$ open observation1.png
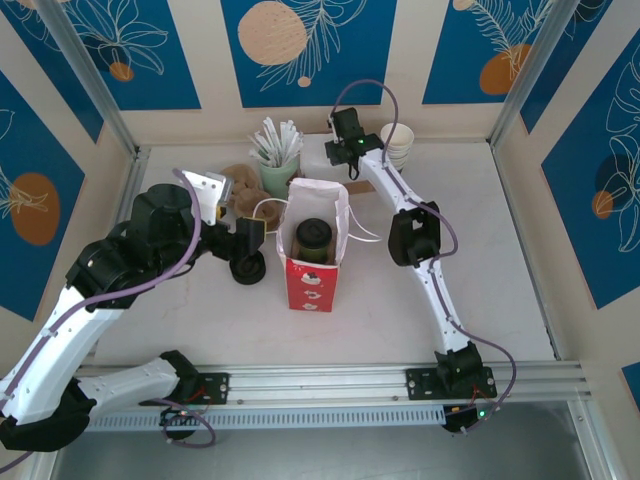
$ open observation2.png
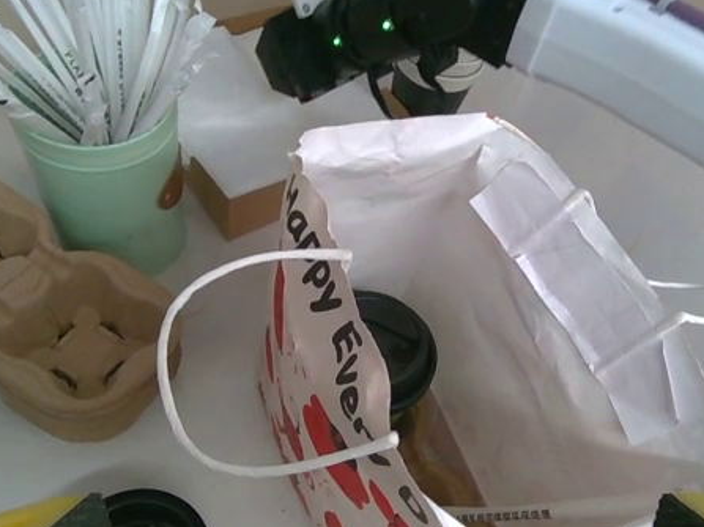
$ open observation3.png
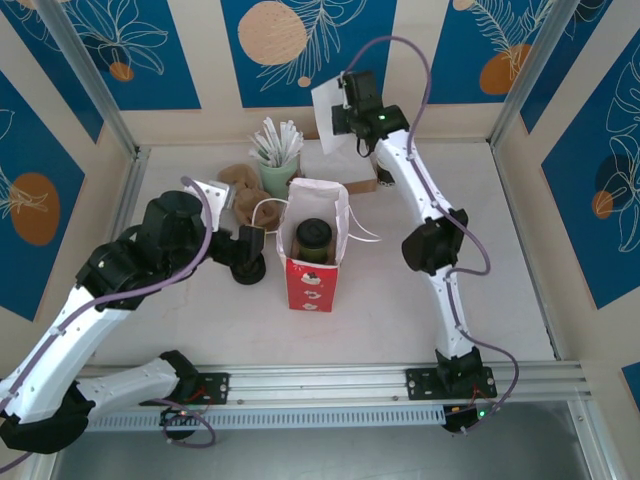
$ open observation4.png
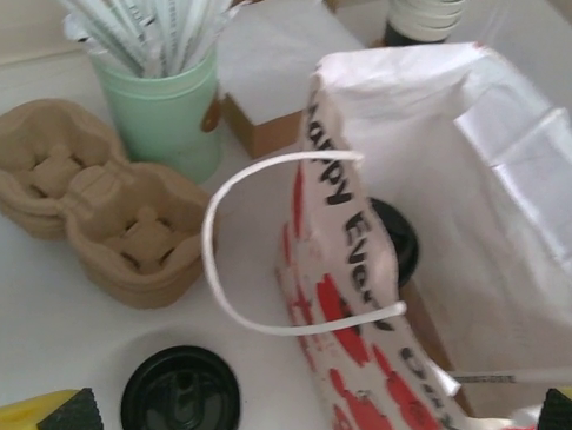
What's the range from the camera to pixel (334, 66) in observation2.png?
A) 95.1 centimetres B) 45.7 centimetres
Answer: B) 45.7 centimetres
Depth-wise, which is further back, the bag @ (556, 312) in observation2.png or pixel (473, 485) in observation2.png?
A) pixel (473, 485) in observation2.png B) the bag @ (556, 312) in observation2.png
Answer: A) pixel (473, 485) in observation2.png
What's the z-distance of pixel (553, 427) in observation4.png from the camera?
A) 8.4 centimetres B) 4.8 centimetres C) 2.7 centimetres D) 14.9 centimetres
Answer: A) 8.4 centimetres
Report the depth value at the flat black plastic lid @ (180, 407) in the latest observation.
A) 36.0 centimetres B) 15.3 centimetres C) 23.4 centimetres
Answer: A) 36.0 centimetres
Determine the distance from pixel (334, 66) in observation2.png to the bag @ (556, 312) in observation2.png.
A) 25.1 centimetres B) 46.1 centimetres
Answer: A) 25.1 centimetres
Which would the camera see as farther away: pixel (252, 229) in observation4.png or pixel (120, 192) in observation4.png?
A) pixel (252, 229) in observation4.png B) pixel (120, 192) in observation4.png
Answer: A) pixel (252, 229) in observation4.png
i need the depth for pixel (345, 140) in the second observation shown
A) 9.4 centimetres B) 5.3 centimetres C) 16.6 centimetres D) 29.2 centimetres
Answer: D) 29.2 centimetres
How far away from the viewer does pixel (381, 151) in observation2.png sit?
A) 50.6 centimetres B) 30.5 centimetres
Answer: B) 30.5 centimetres
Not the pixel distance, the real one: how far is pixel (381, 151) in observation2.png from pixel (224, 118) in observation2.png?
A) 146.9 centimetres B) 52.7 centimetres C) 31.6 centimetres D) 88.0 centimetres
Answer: C) 31.6 centimetres
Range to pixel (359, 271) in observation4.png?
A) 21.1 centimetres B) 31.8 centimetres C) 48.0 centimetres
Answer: A) 21.1 centimetres
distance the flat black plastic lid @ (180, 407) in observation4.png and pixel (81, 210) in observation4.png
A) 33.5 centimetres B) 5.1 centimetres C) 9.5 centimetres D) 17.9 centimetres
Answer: D) 17.9 centimetres
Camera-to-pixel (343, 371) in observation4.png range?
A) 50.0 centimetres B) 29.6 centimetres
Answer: B) 29.6 centimetres
